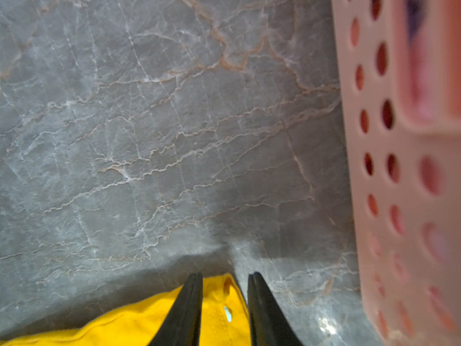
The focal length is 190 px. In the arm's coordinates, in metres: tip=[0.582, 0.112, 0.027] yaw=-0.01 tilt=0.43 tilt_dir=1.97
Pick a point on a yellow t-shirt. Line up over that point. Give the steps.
Yellow t-shirt: at (129, 326)
Spot straight below the gripper: (231, 265)
Error right in the image ~ -0.064 m
Error up in the image ~ -0.043 m
Image right, in the arm's axes = (cos(yaw), sin(yaw)) = (cos(-0.01), sin(-0.01)) = (1.000, -0.010)
Image up, in the arm's axes = (-sin(yaw), cos(yaw)) = (0.010, 1.000)
Move = error right * image right + error up * image up = -0.064 * (1.000, -0.010) + (-0.043) * (0.010, 1.000) = (-0.064, -0.042) m
Goal = tip + move = (0.582, 0.112) + (-0.064, -0.042) = (0.518, 0.070) m
Length of the move = sqrt((-0.064)**2 + (-0.042)**2) = 0.077 m
Lined up before the move (within 0.02 m)? 0.077 >= 0.02, so no
